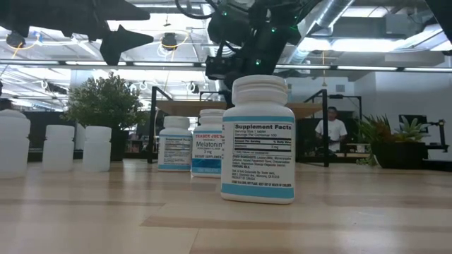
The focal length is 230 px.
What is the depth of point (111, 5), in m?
0.372
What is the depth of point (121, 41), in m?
0.431
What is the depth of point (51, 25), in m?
0.384
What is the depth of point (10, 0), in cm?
37.9
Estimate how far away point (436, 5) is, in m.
0.396
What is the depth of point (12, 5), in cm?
35.9
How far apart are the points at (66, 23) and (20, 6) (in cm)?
6.4
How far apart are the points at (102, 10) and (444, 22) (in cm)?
56.6
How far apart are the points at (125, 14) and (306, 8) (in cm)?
29.8
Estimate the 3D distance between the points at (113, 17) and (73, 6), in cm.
6.8
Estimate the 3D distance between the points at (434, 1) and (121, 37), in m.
0.560
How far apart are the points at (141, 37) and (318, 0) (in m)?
0.330
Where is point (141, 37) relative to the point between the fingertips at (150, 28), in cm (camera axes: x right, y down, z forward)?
-2.4, 0.9, 2.0
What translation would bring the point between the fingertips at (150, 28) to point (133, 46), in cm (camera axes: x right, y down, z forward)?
-4.0, 2.5, 1.9
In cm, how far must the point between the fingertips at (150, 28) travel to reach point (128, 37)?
5.2
